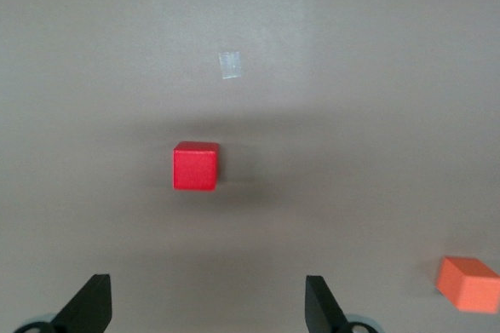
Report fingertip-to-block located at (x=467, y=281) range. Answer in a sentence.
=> Distance is 405 millimeters.
